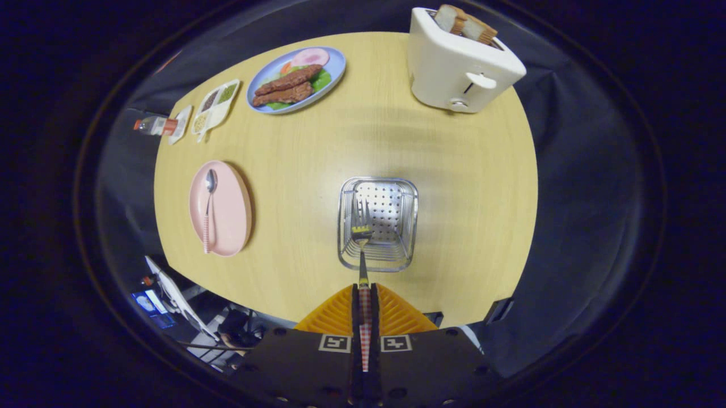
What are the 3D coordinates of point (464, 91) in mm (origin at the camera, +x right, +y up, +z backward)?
(121, 167, -158)

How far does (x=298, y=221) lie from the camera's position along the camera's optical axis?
285 millimetres

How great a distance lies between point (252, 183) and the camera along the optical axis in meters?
0.284

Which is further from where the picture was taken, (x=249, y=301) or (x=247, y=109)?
(x=249, y=301)

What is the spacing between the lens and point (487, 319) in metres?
0.267

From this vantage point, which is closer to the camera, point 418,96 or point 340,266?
point 418,96

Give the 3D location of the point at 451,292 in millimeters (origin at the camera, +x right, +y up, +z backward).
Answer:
(150, -176, -273)

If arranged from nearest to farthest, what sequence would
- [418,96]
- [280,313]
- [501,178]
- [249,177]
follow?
[418,96] → [501,178] → [249,177] → [280,313]

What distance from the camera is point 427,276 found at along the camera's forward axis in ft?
0.897

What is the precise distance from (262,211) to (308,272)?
0.150 m

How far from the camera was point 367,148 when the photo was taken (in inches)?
10.36

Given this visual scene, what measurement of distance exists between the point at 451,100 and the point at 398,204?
195 millimetres

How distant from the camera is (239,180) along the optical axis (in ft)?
0.839

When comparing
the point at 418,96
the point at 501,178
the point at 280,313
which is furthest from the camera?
the point at 280,313

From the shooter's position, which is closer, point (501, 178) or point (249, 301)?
point (501, 178)

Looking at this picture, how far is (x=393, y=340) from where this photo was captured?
59 millimetres

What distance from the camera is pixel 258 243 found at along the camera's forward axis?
0.297 meters

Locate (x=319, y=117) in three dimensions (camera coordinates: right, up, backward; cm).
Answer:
(-8.1, 17.3, -26.2)

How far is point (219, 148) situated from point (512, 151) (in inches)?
23.60

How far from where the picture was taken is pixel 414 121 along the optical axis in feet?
0.828

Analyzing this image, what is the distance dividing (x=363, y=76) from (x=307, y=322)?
0.385 m

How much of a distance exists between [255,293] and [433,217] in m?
0.417

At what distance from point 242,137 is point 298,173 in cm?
16.9
